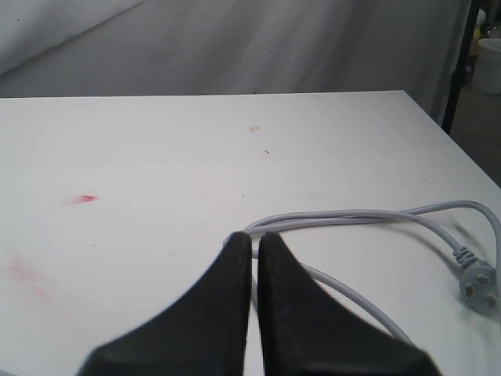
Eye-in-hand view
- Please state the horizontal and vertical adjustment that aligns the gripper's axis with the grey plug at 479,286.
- 182 mm to the right, 120 mm down.
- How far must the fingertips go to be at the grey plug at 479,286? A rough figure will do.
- 267 mm.
